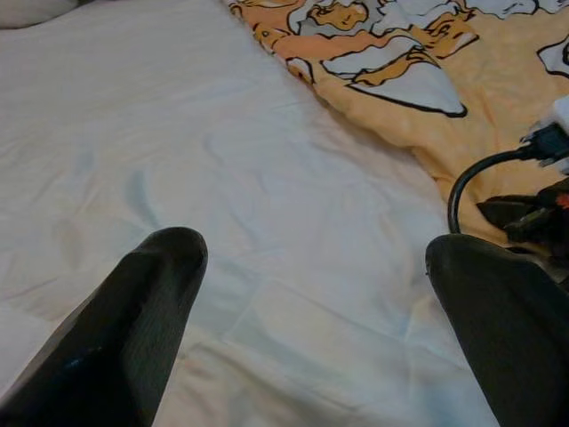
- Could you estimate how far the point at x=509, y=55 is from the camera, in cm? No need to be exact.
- roughly 47 cm
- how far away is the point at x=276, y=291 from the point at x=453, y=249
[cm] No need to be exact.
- roughly 20 cm
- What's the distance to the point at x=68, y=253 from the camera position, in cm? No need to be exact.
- roughly 32 cm
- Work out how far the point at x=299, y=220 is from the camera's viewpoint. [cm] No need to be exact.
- roughly 33 cm
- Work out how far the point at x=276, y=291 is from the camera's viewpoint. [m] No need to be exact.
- roughly 0.28 m
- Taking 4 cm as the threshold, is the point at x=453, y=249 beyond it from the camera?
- yes
